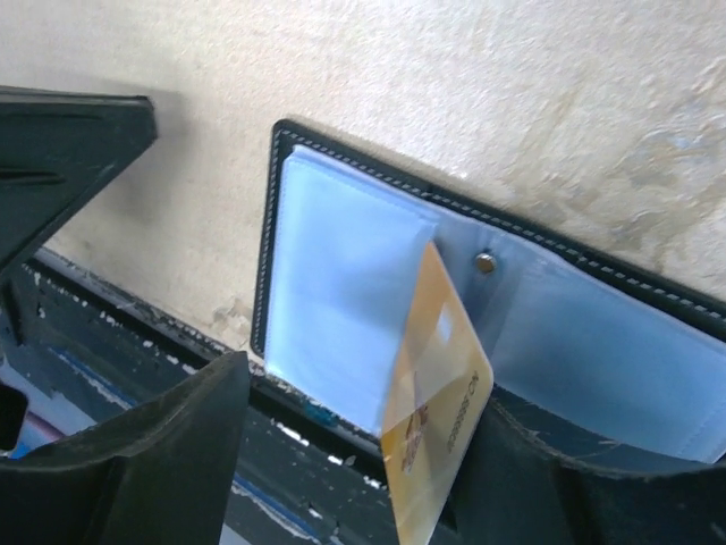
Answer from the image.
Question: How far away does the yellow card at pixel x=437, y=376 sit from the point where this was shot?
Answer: 5.0 in

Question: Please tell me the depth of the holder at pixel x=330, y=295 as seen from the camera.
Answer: 7.1 in

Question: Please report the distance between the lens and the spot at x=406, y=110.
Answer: 5.5 in

